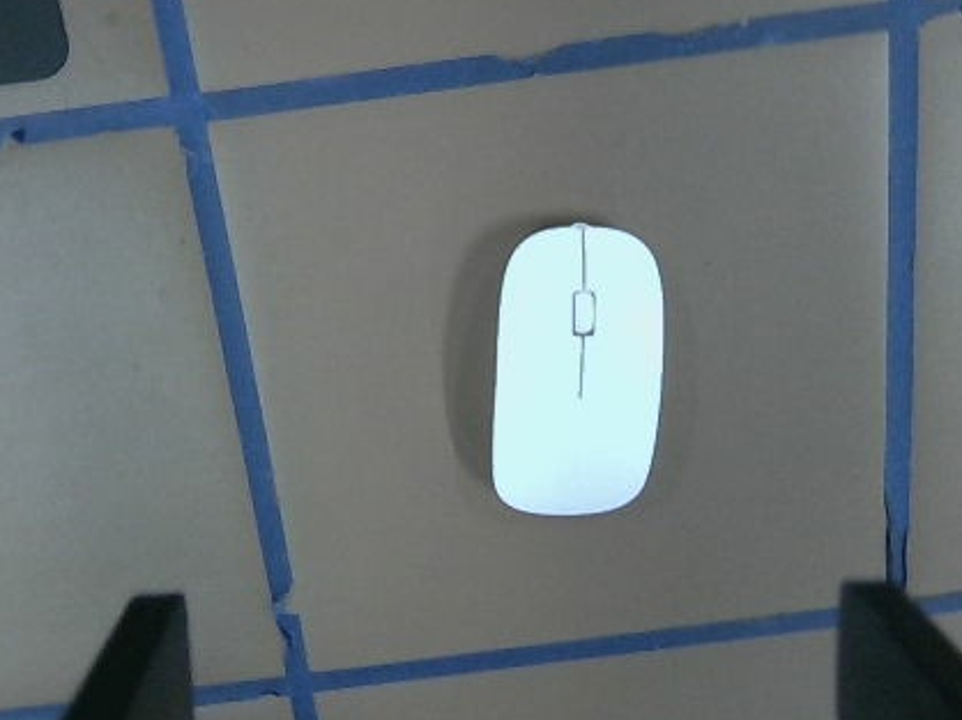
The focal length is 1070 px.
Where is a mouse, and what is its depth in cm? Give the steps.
Position in the image: (578, 339)
Edge pixels: (498, 366), (661, 374)
Apparent size = sqrt((661 - 498)**2 + (374 - 366)**2) = 163 px
Real size ~ 5.9 cm
Depth = focal length * real size / apparent size = 1070 * 5.9 / 163 = 38.7 cm
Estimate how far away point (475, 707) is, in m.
0.44
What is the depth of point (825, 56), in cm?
36.1
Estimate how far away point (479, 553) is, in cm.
41.8
